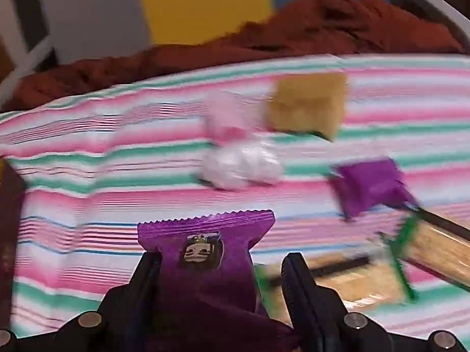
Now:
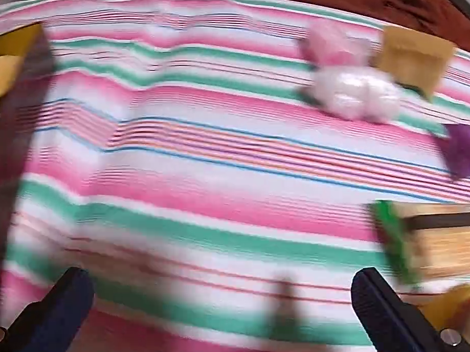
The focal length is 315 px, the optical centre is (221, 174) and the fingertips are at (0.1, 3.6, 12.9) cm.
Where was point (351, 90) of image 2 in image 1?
[231, 167]
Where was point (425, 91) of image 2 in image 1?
[324, 132]
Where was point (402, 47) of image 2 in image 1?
[285, 100]
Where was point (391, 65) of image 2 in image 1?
[283, 118]
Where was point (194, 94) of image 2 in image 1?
[120, 196]
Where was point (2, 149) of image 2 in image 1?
out of view
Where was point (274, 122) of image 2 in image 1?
[180, 208]
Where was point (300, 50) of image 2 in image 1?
[206, 127]
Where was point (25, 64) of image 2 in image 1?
[2, 189]
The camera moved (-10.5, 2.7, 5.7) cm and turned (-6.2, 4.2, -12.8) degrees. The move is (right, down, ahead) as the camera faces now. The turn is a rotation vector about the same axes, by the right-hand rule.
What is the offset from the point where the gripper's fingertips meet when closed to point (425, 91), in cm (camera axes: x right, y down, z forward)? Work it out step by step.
Match in image 1: (324, 132)
Lens distortion: too large to triangulate
Estimated depth ≈ 25.3 cm
Right of the camera ≈ 20.0 cm
Down from the camera ≈ -8.1 cm
Offset = (right, down, depth) - fingertips = (20.0, -8.1, 25.3) - (0.1, 3.6, 12.9) = (19.9, -11.7, 12.4) cm
Between the fingers? no
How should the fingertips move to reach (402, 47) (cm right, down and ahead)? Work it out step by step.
Match in image 1: (285, 100)
Lens distortion: too large to triangulate
Estimated depth ≈ 24.0 cm
Right of the camera ≈ 16.9 cm
Down from the camera ≈ -11.9 cm
Offset = (right, down, depth) - fingertips = (16.9, -11.9, 24.0) - (0.1, 3.6, 12.9) = (16.8, -15.5, 11.1) cm
Between the fingers? no
